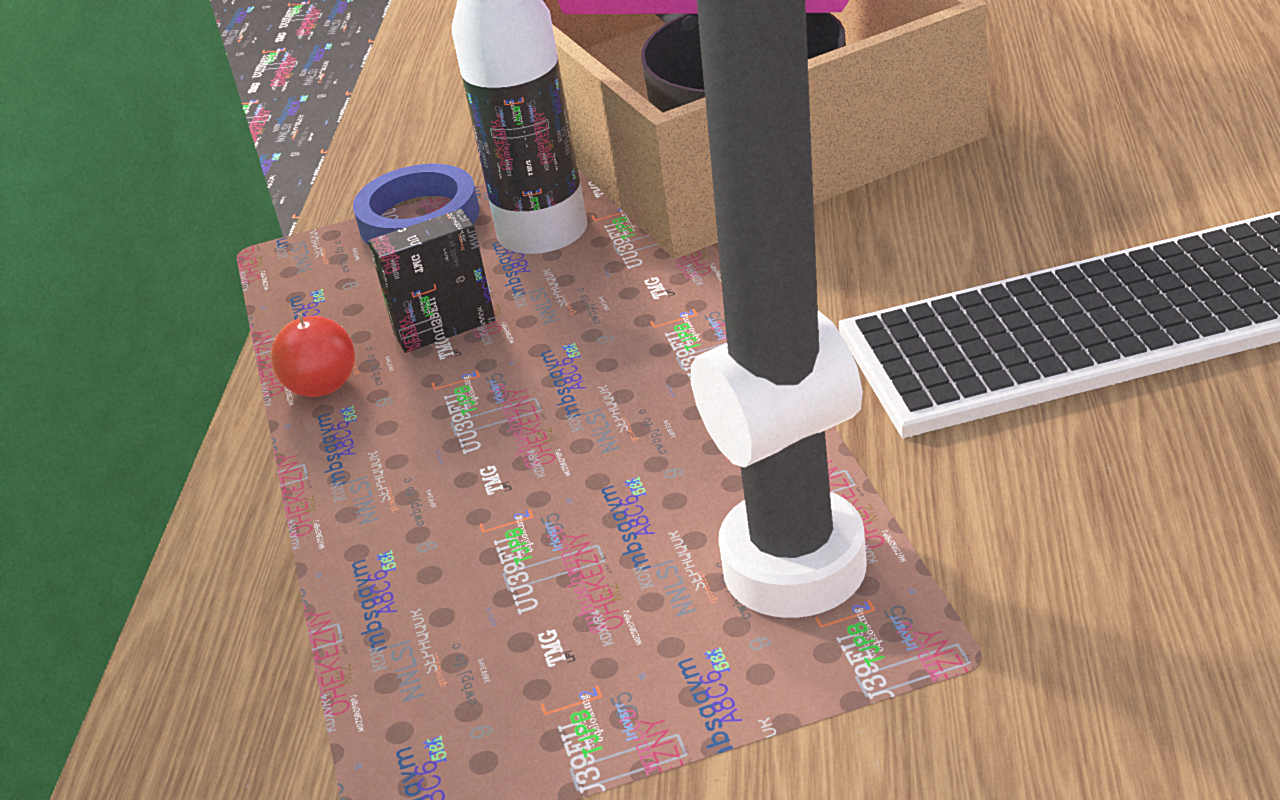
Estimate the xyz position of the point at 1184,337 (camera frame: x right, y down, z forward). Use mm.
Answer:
(367, -42, 1122)

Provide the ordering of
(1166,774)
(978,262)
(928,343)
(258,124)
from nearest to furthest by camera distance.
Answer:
(1166,774)
(928,343)
(978,262)
(258,124)

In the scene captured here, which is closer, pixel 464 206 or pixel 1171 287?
pixel 1171 287

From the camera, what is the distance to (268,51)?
3198mm

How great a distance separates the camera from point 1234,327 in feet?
3.691

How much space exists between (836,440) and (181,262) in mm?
1138

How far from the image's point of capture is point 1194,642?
0.931 meters

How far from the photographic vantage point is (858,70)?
1.302 meters

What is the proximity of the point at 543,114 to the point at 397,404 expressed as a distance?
0.255 m

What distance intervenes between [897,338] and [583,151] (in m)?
0.380

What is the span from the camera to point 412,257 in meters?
1.218

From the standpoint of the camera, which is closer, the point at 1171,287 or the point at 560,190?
the point at 1171,287

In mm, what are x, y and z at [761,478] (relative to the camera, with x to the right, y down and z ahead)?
(69, 45, 945)

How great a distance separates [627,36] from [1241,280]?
699mm

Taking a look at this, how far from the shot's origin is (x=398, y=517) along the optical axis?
1.109m

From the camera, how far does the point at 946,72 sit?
134.4 cm

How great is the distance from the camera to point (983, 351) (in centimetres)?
113.9
